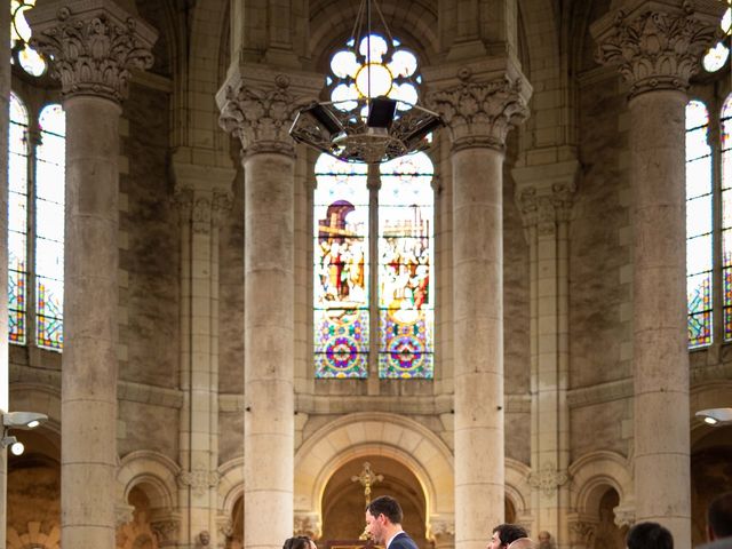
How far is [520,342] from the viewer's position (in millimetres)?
27750

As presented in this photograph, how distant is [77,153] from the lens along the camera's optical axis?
2028 cm

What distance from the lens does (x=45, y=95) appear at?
1062 inches

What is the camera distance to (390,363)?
28.1 m

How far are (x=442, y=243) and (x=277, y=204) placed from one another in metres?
7.08

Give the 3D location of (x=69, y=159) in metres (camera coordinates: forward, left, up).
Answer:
(20.38, 3.70, 1.43)

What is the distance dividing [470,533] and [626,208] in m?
8.78

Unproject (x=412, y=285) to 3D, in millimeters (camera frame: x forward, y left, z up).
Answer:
(28484, -806, -189)

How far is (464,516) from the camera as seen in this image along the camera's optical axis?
20.3 m

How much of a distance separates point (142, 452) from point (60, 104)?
234 inches

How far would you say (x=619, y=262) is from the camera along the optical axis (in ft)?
89.1

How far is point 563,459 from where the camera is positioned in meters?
26.8

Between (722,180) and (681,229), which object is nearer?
(681,229)

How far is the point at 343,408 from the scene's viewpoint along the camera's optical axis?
90.7 ft

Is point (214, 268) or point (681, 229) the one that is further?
point (214, 268)

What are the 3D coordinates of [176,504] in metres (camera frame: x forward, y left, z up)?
(26.56, 3.07, -3.74)

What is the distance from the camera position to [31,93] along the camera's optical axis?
26.8 meters

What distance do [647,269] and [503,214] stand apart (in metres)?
8.38

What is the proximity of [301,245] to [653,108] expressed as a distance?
30.1ft

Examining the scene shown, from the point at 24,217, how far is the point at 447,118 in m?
8.13

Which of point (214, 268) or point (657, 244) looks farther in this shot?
point (214, 268)
